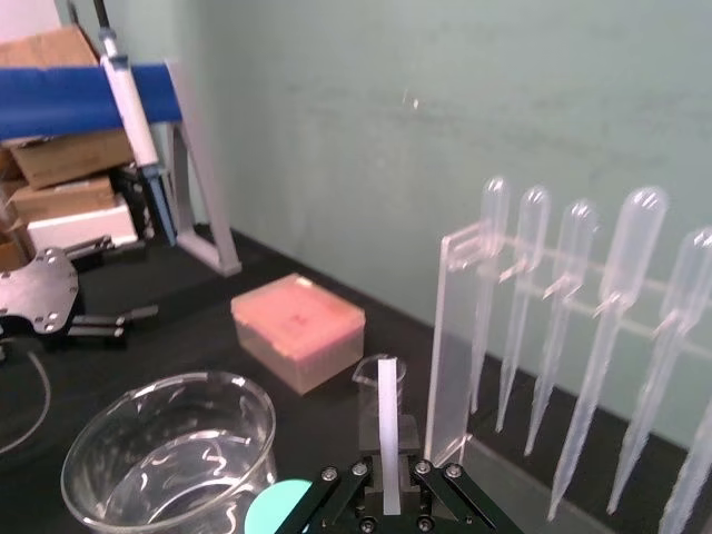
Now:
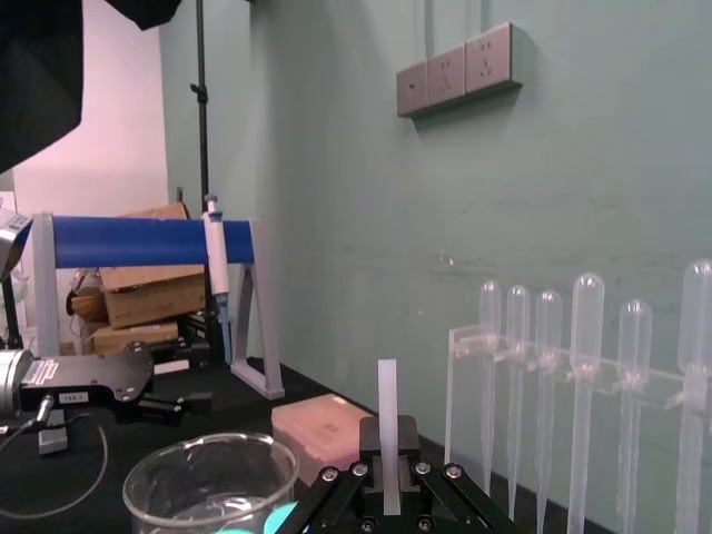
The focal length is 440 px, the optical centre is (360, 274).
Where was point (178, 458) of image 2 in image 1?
[128, 410]
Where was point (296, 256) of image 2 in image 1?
[233, 96]
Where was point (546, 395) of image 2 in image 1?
[560, 320]
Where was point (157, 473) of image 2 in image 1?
[105, 433]
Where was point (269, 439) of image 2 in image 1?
[238, 380]
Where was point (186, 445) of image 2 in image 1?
[134, 395]
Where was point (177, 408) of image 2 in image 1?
[118, 332]
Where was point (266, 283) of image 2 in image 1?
[201, 145]
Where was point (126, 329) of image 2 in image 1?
[49, 189]
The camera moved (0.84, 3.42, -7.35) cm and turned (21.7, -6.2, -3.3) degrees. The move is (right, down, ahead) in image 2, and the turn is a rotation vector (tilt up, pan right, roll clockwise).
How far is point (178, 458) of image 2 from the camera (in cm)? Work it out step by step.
In image 1: (128, 410)
Lens distortion: small
With the camera's turn undone = (128, 410) rotated by (-21.7, 6.2, 3.3) degrees = (132, 597)
Disparity in y = 597 - 458 = 139 px
Pixels from centre = 597 - 274 = 323 px
Depth = (focal length · move down - pixels from centre · move ahead) / disparity = (440 · 3.42 - 323 · (-7.35)) / 139 = (1504.8 - (-2374.05)) / 139 = 3878.85 / 139 = 27.9 cm
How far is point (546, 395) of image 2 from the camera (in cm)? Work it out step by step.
In image 1: (560, 320)
Lens distortion: small
With the camera's turn undone = (560, 320) rotated by (-21.7, 6.2, 3.3) degrees = (644, 530)
Disparity in y = 530 - 395 = 135 px
Pixels from centre = 530 - 274 = 256 px
Depth = (focal length · move down - pixels from centre · move ahead) / disparity = (440 · 3.42 - 256 · (-7.35)) / 135 = (1504.8 - (-1881.6)) / 135 = 3386.4 / 135 = 25.1 cm
